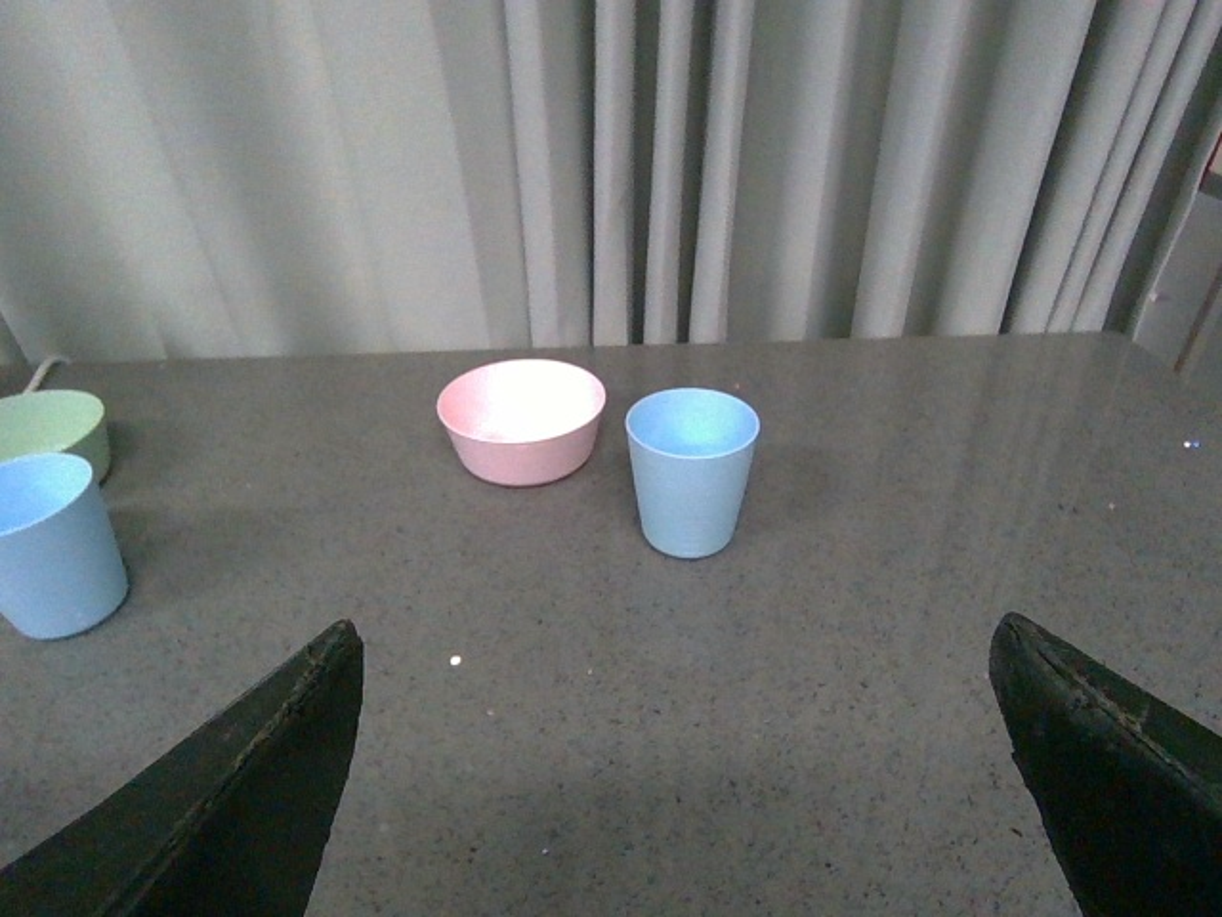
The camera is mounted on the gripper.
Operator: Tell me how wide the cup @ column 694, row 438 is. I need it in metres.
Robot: It measures about 0.065 metres.
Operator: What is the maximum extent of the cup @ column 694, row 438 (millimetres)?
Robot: It measures roughly 103 millimetres.
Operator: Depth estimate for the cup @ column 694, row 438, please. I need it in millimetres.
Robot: Estimated at 470 millimetres.
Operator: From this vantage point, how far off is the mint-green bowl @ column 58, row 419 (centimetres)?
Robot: Looks like 56.2 centimetres.
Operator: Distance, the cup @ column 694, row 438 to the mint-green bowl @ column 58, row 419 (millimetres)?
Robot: Estimated: 473 millimetres.
